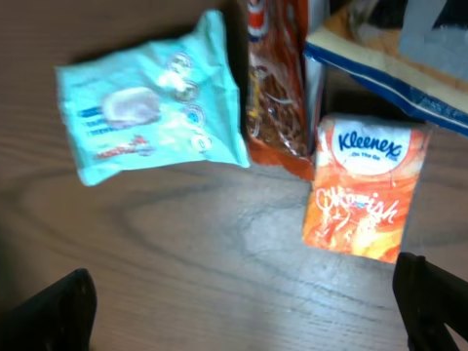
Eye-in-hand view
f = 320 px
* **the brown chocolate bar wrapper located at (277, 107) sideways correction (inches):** right 0.8
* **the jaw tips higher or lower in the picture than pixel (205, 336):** higher
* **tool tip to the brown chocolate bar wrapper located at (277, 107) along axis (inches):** 3.3
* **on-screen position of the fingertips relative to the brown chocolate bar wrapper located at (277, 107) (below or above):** below
